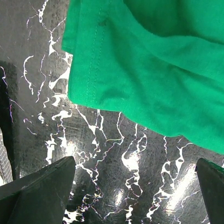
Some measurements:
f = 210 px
Input: Forward distance along the approach axis, fingertips to the green hem at (193,82)?
A: 7.9 centimetres B: 11.8 centimetres
Output: A
Input: Should the TCP slide left or right to align with the green hem at (193,82)?
A: left B: right
Output: B
